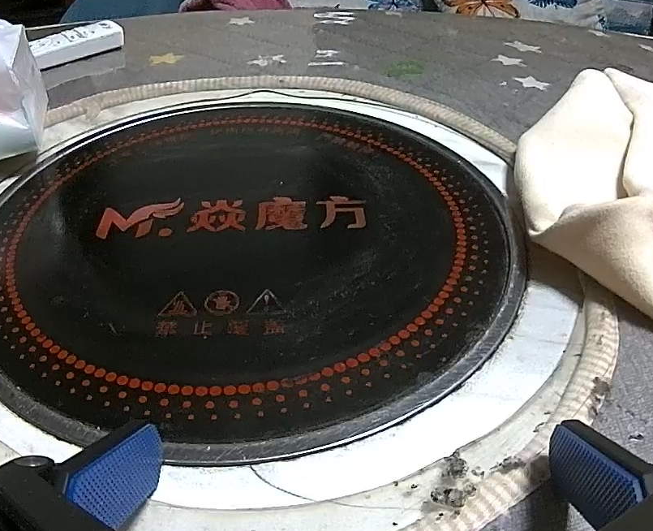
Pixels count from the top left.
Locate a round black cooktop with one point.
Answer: (236, 271)
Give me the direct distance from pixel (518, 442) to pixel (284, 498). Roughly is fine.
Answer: 7 centimeters
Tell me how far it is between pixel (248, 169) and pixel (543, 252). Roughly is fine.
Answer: 14 centimeters
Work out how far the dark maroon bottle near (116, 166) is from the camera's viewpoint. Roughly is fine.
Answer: not in frame
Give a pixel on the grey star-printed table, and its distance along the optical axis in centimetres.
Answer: (370, 52), 41 centimeters
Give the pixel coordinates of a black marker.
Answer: not in the image
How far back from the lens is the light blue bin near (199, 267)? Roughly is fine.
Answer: not found
